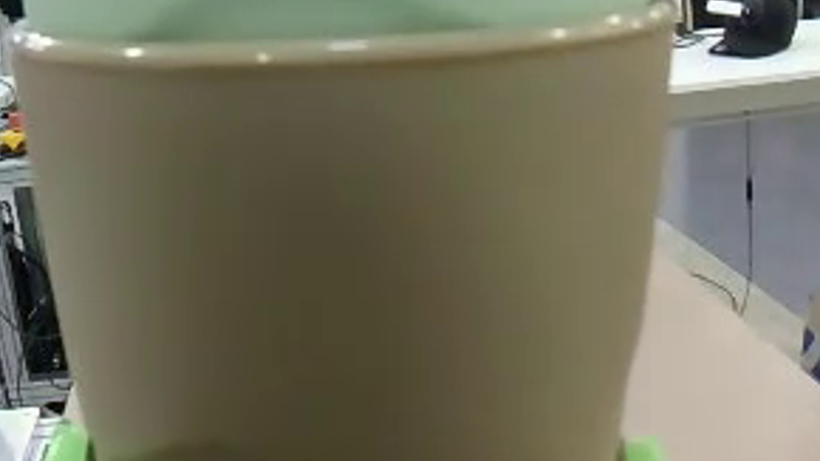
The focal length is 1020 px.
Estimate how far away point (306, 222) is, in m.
0.10
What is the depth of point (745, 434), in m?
0.67
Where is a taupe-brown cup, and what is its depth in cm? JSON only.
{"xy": [349, 267], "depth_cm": 9.5}
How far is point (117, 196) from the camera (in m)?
0.10
